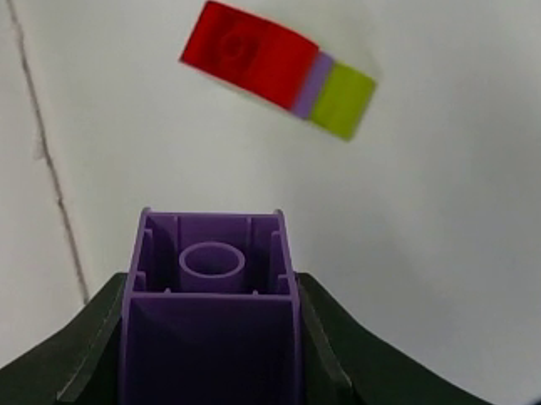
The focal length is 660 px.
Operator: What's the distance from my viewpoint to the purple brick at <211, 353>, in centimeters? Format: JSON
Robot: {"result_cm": 11.6}
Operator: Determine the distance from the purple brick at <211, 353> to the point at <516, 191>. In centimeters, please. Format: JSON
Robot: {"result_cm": 21.2}
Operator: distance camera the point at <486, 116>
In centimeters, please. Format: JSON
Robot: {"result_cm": 29.9}
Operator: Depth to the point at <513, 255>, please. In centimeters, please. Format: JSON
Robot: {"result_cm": 28.8}
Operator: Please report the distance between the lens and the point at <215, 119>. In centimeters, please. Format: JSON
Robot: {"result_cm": 35.7}
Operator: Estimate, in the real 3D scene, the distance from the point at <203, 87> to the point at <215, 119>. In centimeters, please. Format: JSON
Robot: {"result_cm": 2.0}
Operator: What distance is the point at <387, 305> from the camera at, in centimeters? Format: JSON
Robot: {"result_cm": 30.7}
